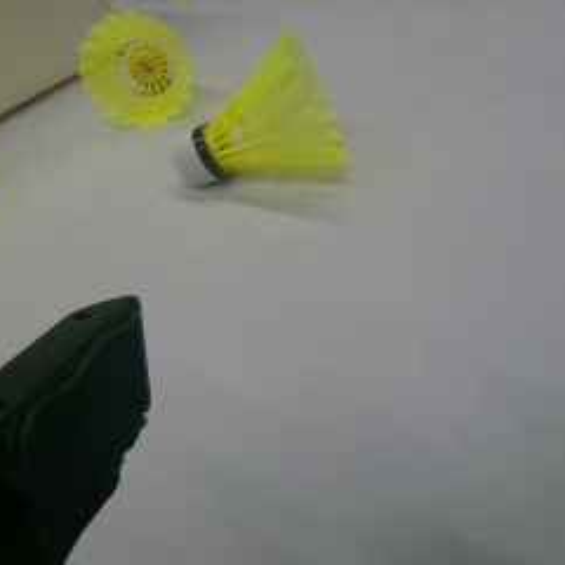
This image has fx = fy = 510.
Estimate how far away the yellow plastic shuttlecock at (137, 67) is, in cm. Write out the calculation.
Real size ≈ 6.3 cm
Opposite edges: (97, 100), (178, 35)
Size in the image = sqrt((178 - 97)^2 + (100 - 35)^2) = 104 px
Distance = focal length * real size / size in the image = 510 * 6.3 / 104 = 30.9 cm
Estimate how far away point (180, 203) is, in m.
0.251
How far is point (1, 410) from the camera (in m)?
0.061
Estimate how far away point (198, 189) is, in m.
0.258
